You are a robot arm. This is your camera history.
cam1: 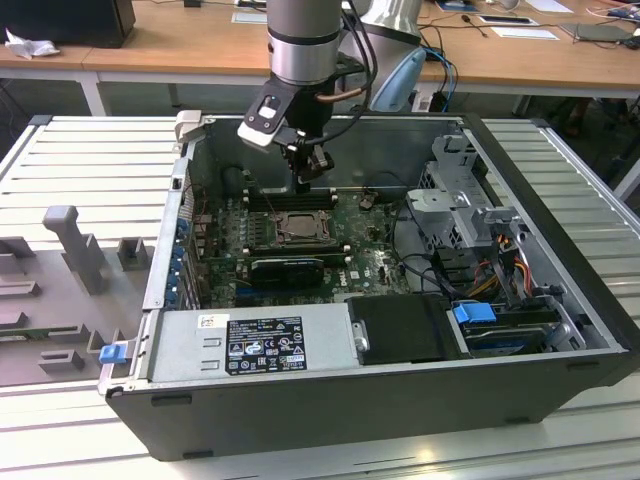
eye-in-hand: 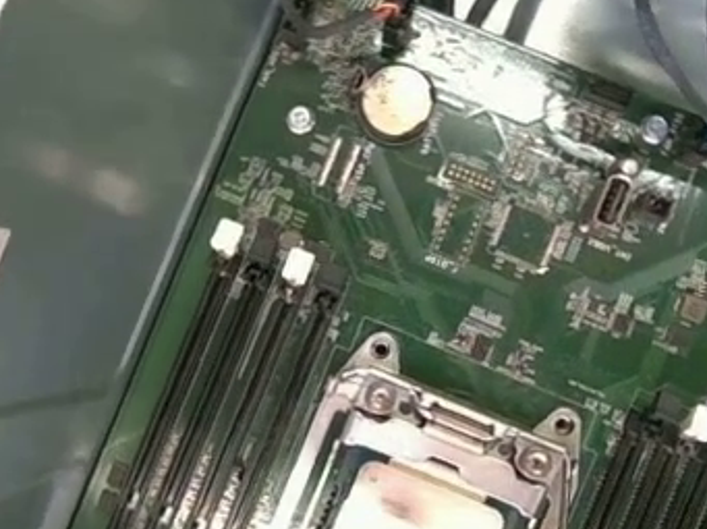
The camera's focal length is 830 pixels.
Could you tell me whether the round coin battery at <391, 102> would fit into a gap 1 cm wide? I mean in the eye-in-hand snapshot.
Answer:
No
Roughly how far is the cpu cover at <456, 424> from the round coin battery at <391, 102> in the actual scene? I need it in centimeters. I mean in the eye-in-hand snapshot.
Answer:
9.1 cm
